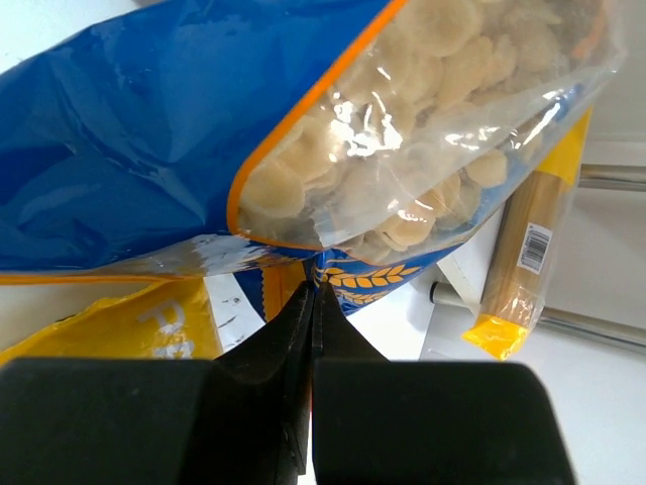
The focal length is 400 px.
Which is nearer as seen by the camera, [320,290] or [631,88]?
[320,290]

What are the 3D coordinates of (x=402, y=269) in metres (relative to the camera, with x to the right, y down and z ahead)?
(0.027, 0.011, 0.154)

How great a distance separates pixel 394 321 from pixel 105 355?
10.68 inches

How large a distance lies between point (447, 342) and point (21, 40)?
43.6 centimetres

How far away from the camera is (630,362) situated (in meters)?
0.364

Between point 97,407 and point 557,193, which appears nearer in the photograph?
point 97,407

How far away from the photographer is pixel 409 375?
0.033 metres

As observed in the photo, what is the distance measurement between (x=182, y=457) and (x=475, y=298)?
1.054 feet

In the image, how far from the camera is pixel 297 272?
0.143 m

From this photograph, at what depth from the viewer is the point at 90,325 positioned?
12.5 cm

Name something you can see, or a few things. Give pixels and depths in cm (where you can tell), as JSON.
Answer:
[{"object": "blue-trimmed bag", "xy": [202, 131]}, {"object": "yellow packet", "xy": [111, 323], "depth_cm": 13.0}, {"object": "narrow packet", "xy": [525, 263], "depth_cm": 32.4}]

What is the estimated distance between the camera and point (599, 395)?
36.5 centimetres

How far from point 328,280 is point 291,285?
0.56 inches

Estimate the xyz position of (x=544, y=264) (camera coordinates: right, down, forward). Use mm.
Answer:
(178, 21, 329)

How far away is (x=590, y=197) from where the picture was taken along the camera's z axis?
1.408 feet

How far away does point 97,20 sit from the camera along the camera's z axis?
12.6cm

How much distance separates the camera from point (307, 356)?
8.6 centimetres
